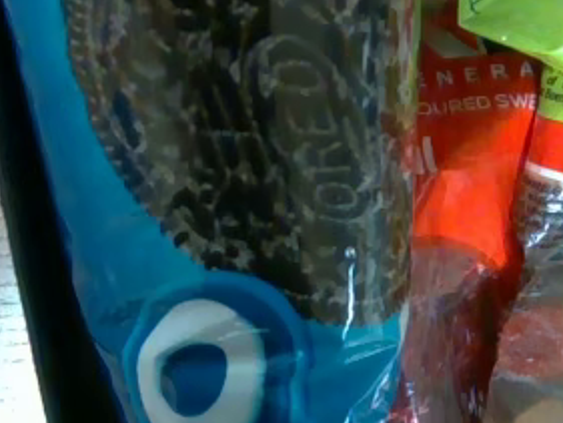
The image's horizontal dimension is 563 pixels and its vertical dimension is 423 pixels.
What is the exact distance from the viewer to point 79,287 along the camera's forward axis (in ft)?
0.210

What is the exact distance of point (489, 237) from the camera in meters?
0.116

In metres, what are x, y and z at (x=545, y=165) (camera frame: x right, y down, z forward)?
(0.046, -0.008, 0.115)

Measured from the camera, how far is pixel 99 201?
0.060 metres

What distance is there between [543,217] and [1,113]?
0.091 meters

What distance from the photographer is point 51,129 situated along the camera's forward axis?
0.194 feet

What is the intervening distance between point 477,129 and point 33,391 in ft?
0.403

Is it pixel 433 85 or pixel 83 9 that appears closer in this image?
pixel 83 9

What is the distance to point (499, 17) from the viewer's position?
92 mm

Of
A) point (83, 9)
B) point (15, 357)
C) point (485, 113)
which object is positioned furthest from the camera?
point (15, 357)

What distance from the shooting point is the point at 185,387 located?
6.3cm

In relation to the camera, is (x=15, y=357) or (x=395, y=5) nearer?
(x=395, y=5)

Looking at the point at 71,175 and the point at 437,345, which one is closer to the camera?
the point at 71,175

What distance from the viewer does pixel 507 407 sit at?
110mm

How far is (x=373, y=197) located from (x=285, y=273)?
0.011 meters

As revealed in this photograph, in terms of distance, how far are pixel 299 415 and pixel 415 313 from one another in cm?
5.5

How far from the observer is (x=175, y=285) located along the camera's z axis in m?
0.061

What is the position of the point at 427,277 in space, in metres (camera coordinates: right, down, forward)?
(0.025, 0.012, 0.114)

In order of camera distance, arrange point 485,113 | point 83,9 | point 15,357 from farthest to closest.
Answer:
point 15,357 > point 485,113 > point 83,9

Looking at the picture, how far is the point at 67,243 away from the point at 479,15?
6.4cm

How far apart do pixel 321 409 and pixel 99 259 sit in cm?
2.6

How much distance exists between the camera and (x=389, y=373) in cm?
7.0

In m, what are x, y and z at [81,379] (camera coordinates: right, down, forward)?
(-0.024, 0.020, 0.077)
